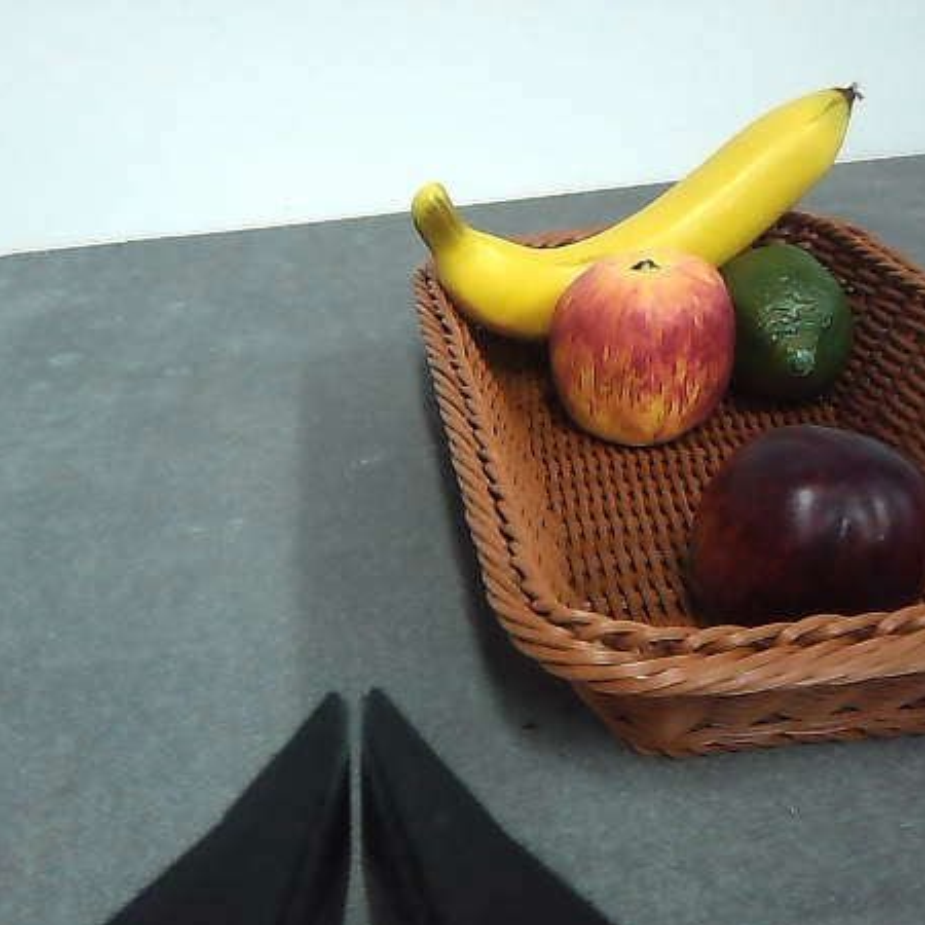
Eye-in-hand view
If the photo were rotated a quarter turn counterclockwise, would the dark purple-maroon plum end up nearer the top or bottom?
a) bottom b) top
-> b) top
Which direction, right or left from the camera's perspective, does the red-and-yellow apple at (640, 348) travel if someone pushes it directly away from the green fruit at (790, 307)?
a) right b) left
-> b) left
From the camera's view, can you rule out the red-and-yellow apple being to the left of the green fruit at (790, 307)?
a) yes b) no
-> b) no
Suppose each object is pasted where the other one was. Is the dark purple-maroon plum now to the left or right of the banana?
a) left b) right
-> a) left
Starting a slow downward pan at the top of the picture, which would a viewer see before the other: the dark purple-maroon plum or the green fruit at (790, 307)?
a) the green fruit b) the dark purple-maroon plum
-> a) the green fruit
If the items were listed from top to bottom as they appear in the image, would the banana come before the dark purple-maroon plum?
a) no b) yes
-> b) yes
